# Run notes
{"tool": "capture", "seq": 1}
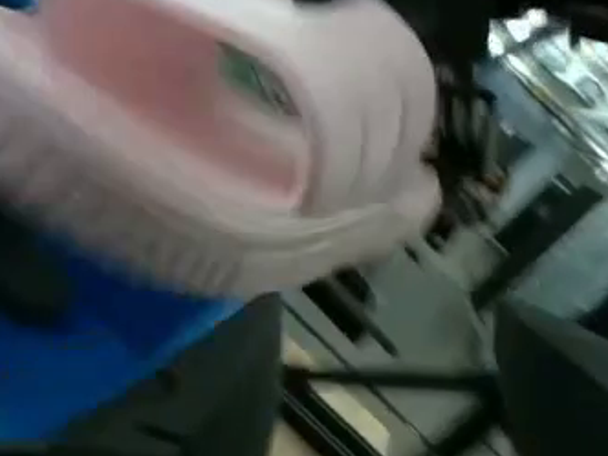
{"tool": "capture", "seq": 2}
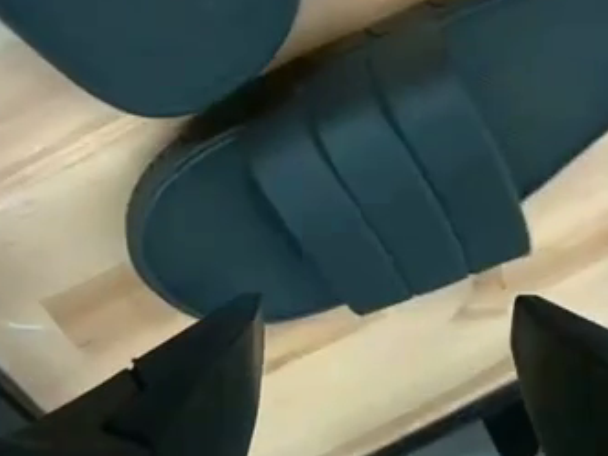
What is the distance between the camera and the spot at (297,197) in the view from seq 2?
20.0 cm
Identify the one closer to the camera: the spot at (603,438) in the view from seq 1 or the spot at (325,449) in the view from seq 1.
the spot at (603,438) in the view from seq 1
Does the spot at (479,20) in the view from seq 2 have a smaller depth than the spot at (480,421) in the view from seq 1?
yes
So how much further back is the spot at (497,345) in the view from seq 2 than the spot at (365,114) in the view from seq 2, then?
14.0 cm
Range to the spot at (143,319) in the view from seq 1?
59.2 cm
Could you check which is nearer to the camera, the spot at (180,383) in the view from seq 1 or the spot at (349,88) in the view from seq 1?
the spot at (180,383) in the view from seq 1
